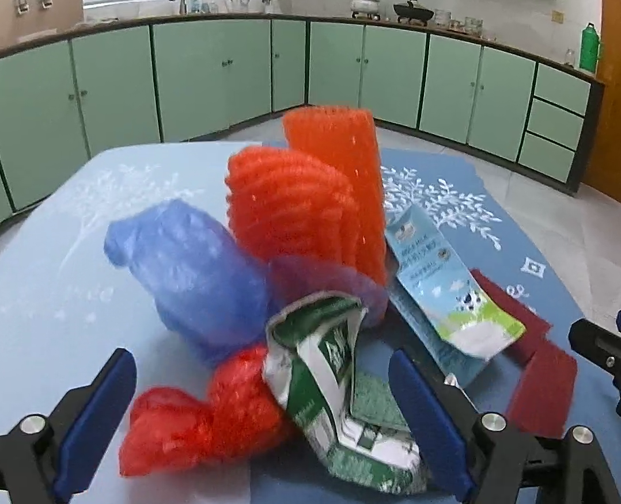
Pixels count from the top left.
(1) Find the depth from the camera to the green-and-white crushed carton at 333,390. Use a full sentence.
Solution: In this image, the depth of the green-and-white crushed carton at 333,390 is roughly 15.6cm.
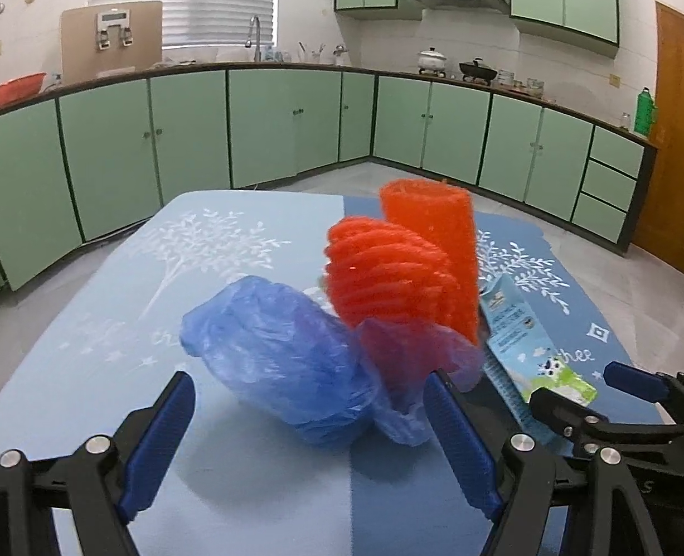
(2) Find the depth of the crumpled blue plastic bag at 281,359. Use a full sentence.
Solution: In this image, the depth of the crumpled blue plastic bag at 281,359 is roughly 13.8cm.
